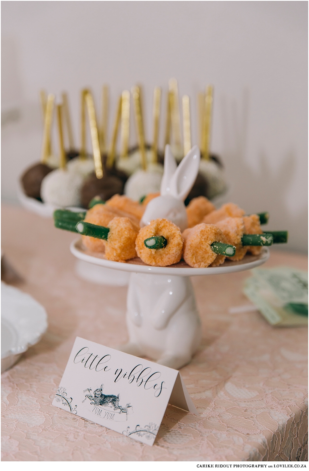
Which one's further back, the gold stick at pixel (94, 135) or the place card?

Comparing the place card and the gold stick at pixel (94, 135), the more distant object is the gold stick.

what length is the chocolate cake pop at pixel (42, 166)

The overall length of the chocolate cake pop at pixel (42, 166) works out to 14.1 cm.

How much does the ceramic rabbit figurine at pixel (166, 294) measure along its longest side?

The estimated length of the ceramic rabbit figurine at pixel (166, 294) is 19.9 cm.

